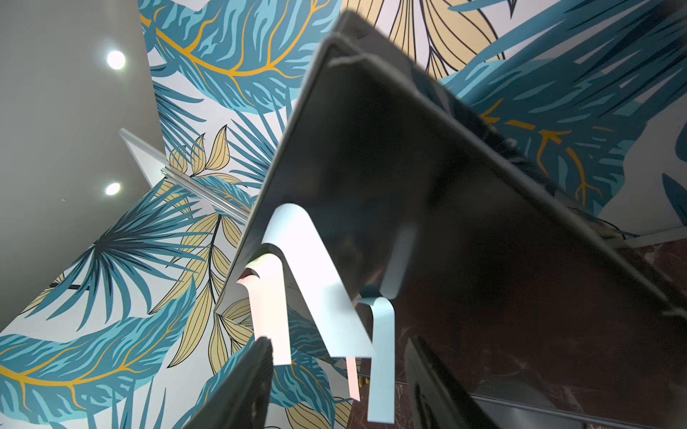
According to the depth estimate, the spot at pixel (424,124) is 61 mm from the camera.
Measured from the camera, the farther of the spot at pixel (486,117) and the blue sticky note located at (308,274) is the spot at pixel (486,117).
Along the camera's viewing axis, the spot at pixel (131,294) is 708 mm out.
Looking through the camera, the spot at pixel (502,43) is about 304 mm away.
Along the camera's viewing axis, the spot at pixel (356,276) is 143 mm out.
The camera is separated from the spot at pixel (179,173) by 870 mm.
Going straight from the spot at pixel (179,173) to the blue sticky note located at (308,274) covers 943 mm.
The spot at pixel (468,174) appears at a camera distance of 68 mm.
